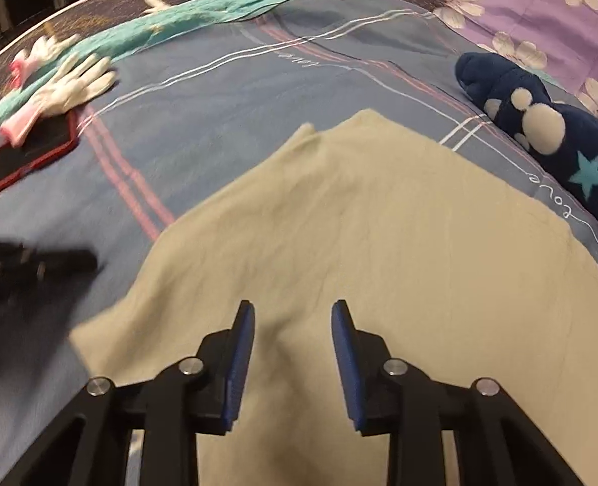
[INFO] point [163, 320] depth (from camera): 138 millimetres
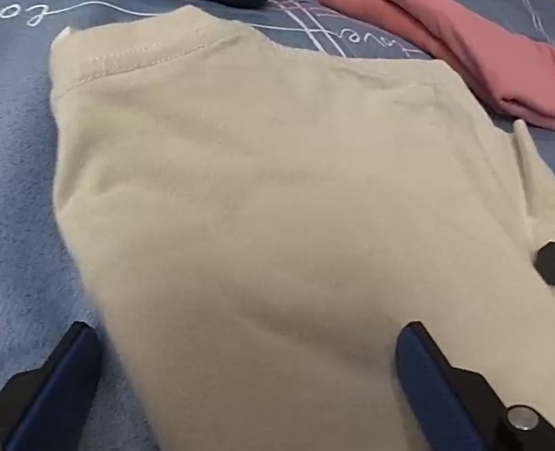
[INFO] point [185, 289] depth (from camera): 103 millimetres
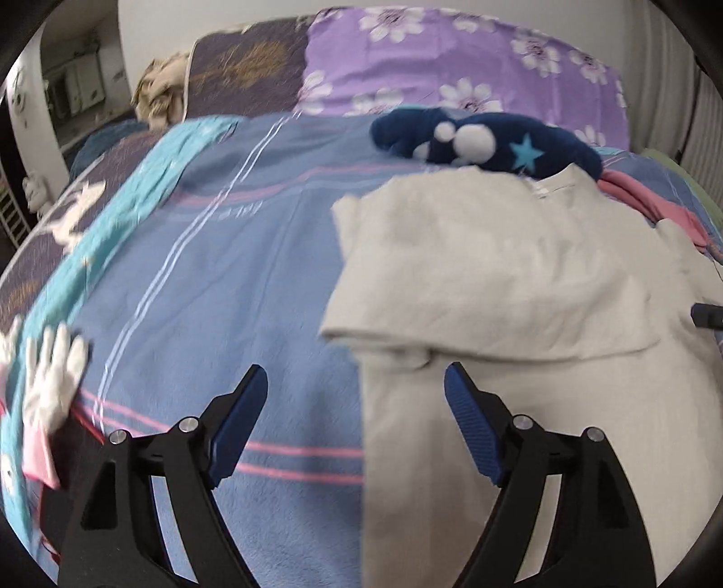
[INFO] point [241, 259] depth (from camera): 251 millimetres
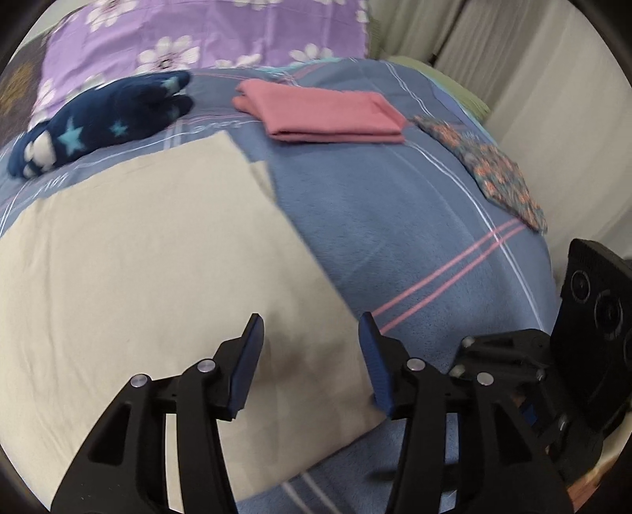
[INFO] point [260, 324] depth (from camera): 115 millimetres
